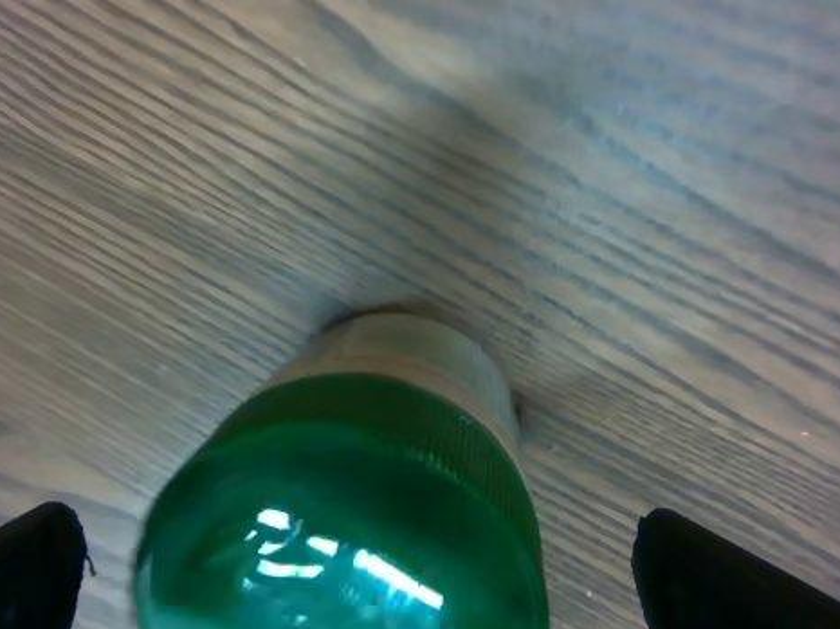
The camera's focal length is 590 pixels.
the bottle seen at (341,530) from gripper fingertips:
16 mm
